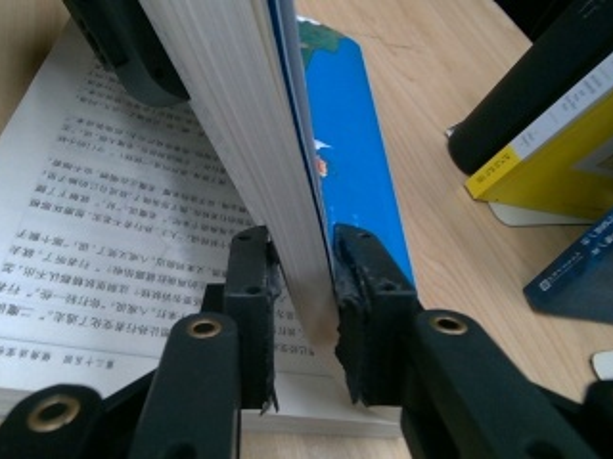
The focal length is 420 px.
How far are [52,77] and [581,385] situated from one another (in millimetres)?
298

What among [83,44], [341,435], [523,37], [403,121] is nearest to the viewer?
[341,435]

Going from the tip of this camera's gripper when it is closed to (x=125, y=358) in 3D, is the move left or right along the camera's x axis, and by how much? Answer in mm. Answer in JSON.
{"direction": "left", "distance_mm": 53}

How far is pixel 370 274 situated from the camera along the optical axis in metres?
0.08

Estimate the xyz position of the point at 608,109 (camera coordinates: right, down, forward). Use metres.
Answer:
(0.154, -0.062, 0.229)

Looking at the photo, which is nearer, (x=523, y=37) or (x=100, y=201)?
(x=100, y=201)

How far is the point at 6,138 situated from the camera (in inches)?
5.64

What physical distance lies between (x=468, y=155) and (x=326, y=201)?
0.504 ft

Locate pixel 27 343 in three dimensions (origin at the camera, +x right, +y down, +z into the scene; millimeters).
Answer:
(-80, 33, 112)

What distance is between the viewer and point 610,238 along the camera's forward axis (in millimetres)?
217

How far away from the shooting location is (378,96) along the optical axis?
1.028ft

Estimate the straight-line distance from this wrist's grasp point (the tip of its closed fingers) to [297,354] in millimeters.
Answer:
47

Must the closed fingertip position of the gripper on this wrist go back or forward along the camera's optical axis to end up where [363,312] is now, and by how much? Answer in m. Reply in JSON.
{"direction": "back", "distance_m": 0.033}

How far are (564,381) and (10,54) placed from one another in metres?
0.33

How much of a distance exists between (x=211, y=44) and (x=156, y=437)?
0.06 meters

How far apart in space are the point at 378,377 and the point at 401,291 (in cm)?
1.8

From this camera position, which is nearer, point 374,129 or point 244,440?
point 244,440

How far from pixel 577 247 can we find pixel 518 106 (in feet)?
0.30

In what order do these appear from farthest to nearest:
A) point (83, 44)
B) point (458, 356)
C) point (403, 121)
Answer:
point (403, 121)
point (83, 44)
point (458, 356)

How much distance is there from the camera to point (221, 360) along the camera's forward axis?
6.1 cm

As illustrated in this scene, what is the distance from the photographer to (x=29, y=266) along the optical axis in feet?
0.41

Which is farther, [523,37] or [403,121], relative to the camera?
[523,37]

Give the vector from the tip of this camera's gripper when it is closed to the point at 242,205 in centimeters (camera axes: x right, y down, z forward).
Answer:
(-2.5, -1.7, 6.3)

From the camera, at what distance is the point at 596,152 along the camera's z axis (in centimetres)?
26.0

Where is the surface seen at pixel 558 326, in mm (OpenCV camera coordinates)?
(142, 55, 251)

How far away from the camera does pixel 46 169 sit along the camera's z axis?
14.4 centimetres

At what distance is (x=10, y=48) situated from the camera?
7.85 inches
